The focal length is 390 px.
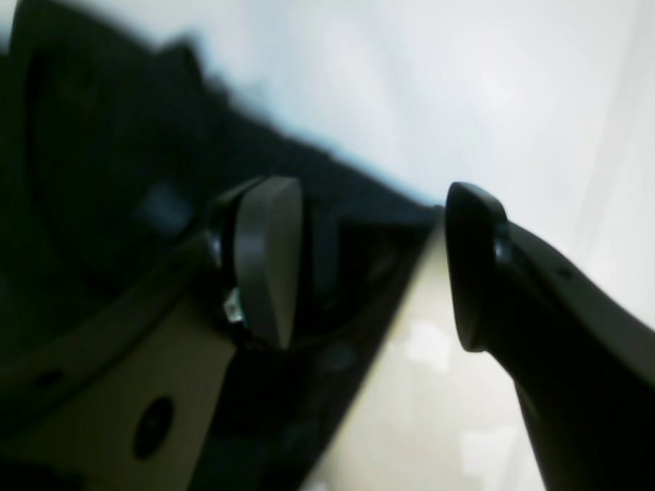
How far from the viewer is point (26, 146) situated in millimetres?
177

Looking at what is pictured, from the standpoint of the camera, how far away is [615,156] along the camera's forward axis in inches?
5.20

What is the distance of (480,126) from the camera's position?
14.3 cm

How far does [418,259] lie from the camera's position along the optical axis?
5.62 inches

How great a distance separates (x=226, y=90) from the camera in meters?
0.163

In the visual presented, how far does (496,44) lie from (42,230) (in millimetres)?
203

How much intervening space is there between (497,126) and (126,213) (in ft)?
0.507

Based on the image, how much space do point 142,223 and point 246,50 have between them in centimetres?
8.4

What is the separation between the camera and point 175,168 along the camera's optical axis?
0.537 ft

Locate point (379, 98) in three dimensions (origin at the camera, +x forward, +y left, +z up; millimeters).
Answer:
(152, -21, 58)

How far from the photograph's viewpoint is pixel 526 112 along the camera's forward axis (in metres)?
0.138

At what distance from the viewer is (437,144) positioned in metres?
0.148

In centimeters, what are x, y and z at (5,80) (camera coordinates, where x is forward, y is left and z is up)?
(17.5, 13.4, 6.9)

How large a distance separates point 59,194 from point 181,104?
0.068m

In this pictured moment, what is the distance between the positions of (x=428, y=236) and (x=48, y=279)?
16.7 cm

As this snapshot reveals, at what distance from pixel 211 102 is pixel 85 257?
8.7 cm

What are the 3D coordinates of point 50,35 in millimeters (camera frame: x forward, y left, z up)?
(169, 112, 86)

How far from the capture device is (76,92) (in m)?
0.170
